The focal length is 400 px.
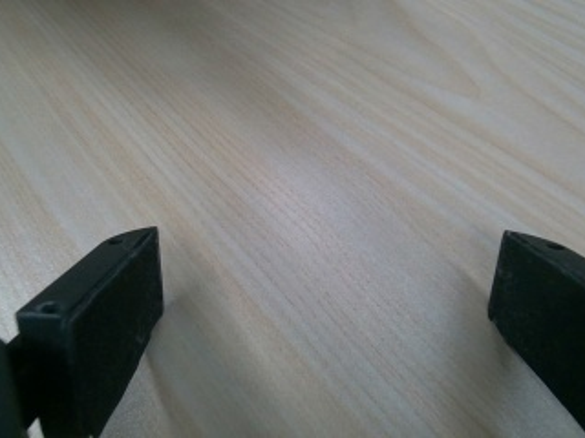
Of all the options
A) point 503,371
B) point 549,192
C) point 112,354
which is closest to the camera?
point 112,354

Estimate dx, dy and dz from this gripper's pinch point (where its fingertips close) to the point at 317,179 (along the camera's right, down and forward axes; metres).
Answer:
(0.001, -0.021, 0.010)

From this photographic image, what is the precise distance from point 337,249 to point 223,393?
0.048 meters

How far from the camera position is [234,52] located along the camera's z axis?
0.149 m

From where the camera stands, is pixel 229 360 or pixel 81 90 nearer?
pixel 229 360

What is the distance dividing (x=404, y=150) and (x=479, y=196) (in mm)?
27

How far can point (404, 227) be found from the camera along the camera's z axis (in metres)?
0.115

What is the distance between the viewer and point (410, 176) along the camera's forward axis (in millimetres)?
124

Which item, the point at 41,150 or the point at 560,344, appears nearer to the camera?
the point at 560,344

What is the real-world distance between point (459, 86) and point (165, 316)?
124mm

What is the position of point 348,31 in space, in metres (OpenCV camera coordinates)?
(0.022, -0.073, 0.155)

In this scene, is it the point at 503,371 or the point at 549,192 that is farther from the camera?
the point at 549,192

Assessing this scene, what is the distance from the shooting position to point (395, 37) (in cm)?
15.4

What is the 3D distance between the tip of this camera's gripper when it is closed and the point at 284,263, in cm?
1.0

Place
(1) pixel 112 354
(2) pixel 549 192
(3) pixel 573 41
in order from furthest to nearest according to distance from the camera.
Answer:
(3) pixel 573 41
(2) pixel 549 192
(1) pixel 112 354

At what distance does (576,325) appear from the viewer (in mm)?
68

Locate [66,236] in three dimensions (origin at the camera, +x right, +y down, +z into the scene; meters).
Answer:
(-0.065, 0.005, 0.113)

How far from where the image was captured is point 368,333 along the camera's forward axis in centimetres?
10.1

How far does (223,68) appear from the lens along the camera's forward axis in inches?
5.71

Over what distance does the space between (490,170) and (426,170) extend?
0.066ft

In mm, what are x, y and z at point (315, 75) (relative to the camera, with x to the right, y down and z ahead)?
(8, -52, 144)

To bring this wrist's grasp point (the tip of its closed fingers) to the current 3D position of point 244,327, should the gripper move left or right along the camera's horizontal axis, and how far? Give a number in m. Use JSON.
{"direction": "left", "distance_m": 0.019}

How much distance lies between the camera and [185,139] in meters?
0.129

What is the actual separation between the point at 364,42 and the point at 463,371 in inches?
4.70

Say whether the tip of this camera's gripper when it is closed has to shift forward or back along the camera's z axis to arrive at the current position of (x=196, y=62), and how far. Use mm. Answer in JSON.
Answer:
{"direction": "forward", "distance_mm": 34}

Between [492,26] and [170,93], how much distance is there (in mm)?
128

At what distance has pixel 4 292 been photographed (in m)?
0.105
